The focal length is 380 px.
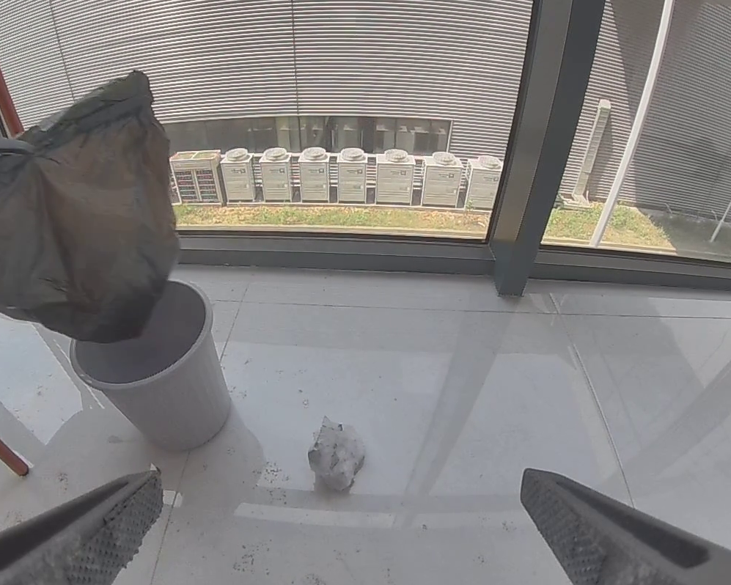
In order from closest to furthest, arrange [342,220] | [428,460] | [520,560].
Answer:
[520,560], [428,460], [342,220]

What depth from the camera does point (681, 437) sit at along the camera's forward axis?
24.98 inches

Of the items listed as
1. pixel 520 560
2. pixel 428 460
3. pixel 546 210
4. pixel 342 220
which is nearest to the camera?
pixel 520 560

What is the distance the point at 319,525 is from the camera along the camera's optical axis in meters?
0.527

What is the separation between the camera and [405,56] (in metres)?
0.740

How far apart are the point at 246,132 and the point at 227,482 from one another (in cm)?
76.9

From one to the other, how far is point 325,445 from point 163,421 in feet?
0.826

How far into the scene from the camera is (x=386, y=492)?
1.878 feet

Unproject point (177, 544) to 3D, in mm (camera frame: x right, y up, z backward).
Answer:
(-285, -389, -478)

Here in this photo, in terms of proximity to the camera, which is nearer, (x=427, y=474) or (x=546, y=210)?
(x=427, y=474)

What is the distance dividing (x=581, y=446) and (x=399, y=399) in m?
0.360

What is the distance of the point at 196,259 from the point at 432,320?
65.5 centimetres

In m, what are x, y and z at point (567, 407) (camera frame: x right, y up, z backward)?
(0.406, -0.229, -0.699)

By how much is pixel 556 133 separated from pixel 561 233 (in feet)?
1.300

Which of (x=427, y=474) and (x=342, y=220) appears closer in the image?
(x=427, y=474)

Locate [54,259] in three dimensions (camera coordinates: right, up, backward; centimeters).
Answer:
(-32.1, 3.5, -32.1)

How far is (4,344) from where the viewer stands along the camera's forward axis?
733mm

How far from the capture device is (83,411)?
633 mm

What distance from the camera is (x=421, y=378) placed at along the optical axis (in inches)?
29.57

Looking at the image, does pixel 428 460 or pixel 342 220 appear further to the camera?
pixel 342 220

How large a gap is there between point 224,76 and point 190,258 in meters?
0.492

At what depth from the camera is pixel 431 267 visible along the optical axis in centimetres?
100.5

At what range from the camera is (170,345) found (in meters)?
0.641
